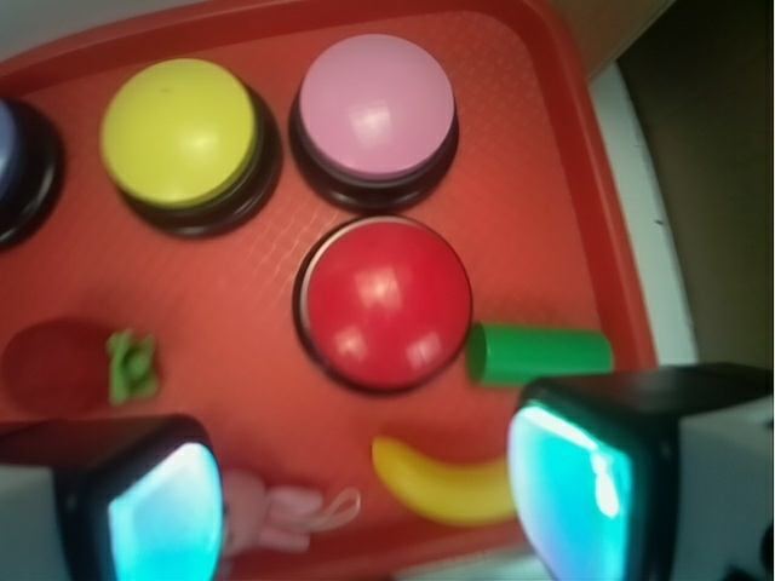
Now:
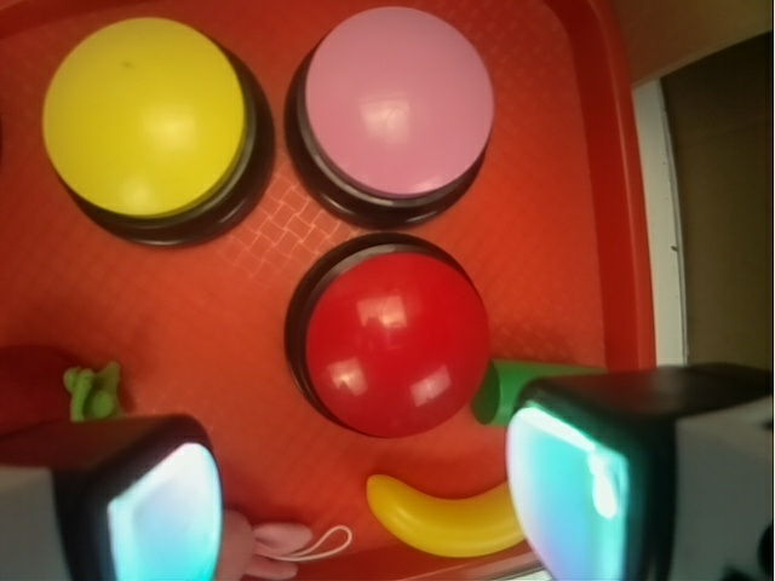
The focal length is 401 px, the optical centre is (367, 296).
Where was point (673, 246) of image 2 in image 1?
[657, 220]
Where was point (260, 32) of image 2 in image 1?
[269, 68]
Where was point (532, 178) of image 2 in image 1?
[506, 165]
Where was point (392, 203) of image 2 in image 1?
[377, 185]
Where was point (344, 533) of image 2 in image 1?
[353, 498]
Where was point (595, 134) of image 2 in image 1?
[560, 124]
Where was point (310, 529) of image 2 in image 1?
[321, 493]
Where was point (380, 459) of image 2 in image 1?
[386, 425]
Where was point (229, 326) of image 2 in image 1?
[247, 302]
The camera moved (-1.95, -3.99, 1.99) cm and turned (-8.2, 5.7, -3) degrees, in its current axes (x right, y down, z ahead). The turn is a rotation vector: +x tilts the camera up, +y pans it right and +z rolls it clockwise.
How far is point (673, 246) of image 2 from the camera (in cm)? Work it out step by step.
Same point in image 1: (657, 220)
Lens distortion: too large to triangulate
Depth by eye ≈ 20.5 cm
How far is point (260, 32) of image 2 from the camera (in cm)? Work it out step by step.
Same point in image 1: (269, 68)
Lens distortion: too large to triangulate
Depth by eye ≈ 15.6 cm
